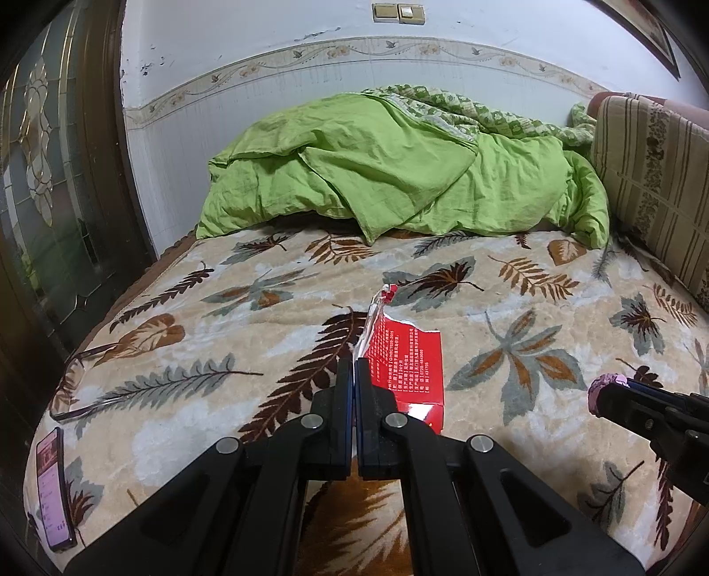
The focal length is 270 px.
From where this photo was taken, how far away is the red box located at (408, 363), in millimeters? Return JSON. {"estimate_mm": 164}
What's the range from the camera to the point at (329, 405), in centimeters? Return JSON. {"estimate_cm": 9.1}
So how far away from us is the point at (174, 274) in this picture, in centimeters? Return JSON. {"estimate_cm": 47.9}
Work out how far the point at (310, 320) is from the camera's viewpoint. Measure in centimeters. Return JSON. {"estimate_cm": 32.2}
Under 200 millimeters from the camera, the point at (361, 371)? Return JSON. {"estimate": true}
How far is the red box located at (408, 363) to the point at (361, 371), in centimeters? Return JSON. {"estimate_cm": 6.4}
